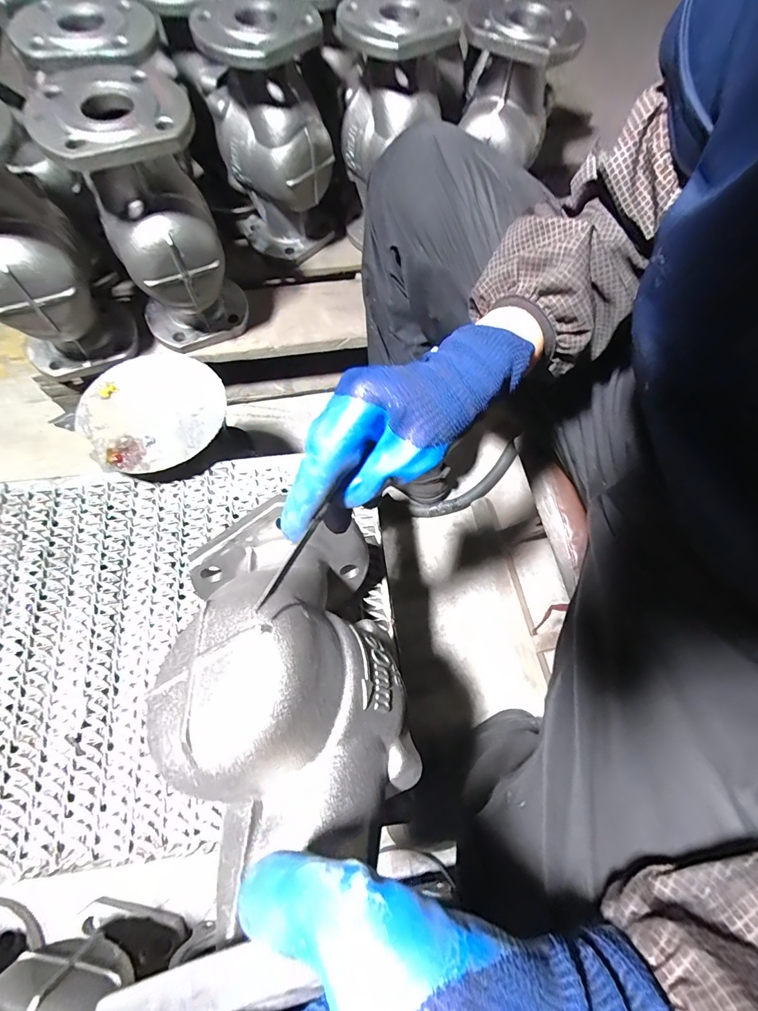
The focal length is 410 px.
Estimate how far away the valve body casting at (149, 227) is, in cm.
54.2
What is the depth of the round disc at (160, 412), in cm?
48.3
